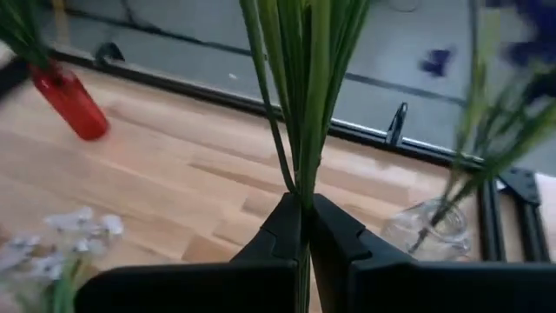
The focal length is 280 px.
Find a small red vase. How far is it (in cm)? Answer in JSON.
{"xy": [56, 82], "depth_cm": 40.1}
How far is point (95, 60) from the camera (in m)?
0.569
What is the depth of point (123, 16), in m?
2.350
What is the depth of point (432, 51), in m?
2.080
